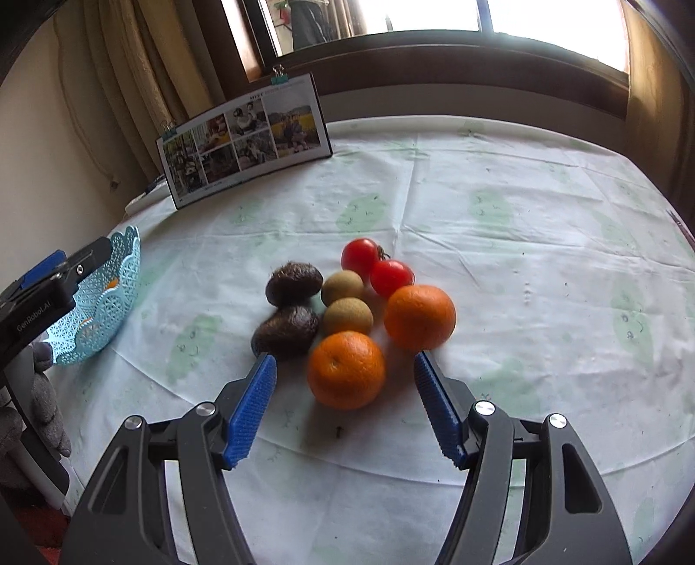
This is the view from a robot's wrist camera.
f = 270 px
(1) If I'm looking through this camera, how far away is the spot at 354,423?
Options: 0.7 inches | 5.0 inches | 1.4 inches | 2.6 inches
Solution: 5.0 inches
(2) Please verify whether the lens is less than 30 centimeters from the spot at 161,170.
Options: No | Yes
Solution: No
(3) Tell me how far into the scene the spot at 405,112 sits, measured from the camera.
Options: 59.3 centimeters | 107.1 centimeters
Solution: 59.3 centimeters
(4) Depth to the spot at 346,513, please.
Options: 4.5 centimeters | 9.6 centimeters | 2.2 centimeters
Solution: 9.6 centimeters
